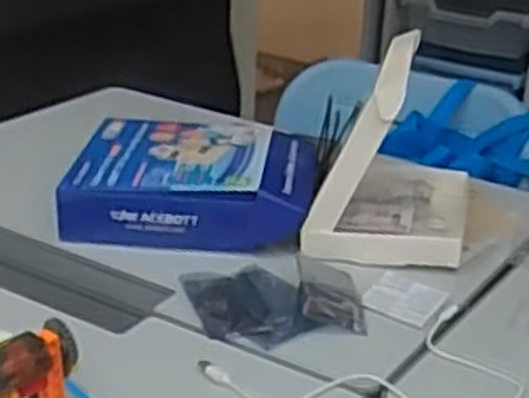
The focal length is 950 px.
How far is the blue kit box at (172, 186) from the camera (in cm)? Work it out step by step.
Edge pixels: (59, 182), (315, 195)
Physical size ≈ 27.4 cm
Size in pixels = √((315 − 59)² + (195 − 182)²) = 256 px
Distance from the camera = focal length × physical size / size in pixels = 950 × 27.4 / 256 = 101.7 cm
